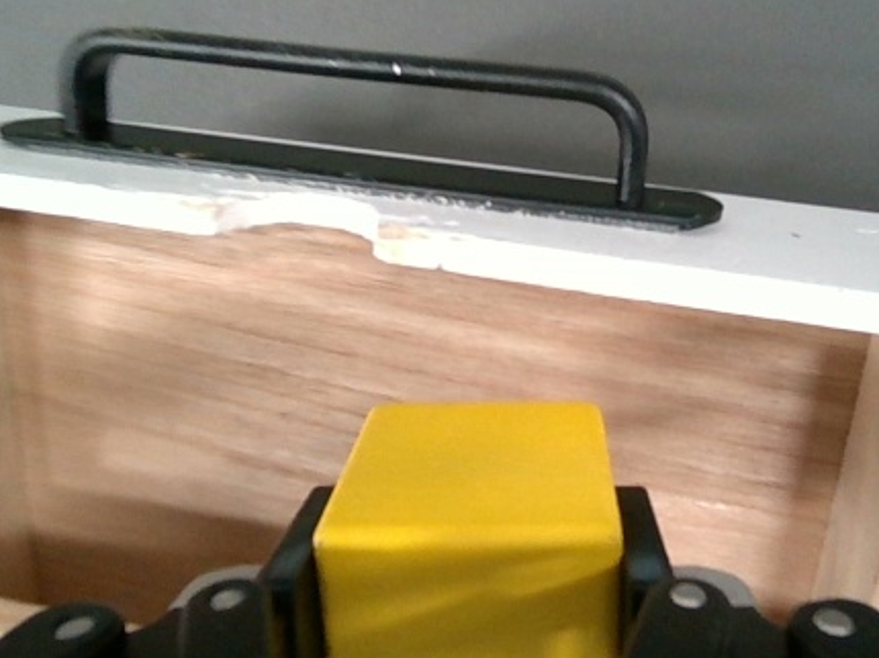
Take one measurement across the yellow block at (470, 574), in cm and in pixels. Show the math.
True size ~ 4.8 cm
Edge pixels: (319, 574), (616, 574)
Apparent size = 616 - 319 = 297 px
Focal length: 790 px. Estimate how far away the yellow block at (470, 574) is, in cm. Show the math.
Distance = focal length * true size / apparent size = 790 * 4.8 / 297 = 12.8 cm
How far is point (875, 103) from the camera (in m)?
0.326
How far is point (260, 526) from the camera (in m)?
0.295
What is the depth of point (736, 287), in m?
0.170
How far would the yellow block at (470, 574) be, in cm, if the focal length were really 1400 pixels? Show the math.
Distance = focal length * true size / apparent size = 1400 * 4.8 / 297 = 22.6 cm
